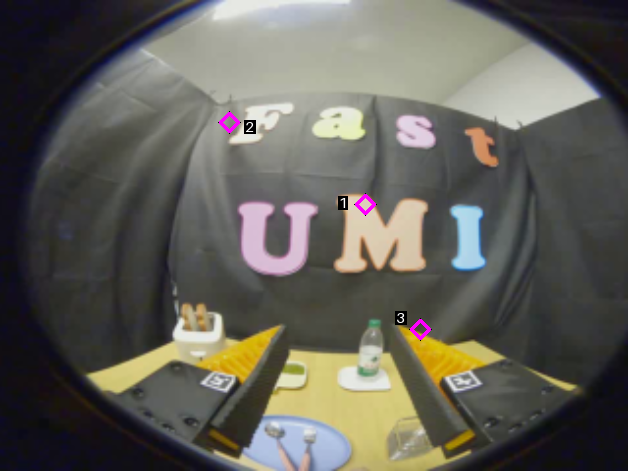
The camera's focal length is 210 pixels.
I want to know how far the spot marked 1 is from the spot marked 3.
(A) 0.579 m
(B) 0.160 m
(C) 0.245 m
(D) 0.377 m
(A) 0.579 m
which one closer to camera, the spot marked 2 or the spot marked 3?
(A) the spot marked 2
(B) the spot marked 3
(B) the spot marked 3
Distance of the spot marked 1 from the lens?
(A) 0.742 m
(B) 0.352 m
(A) 0.742 m
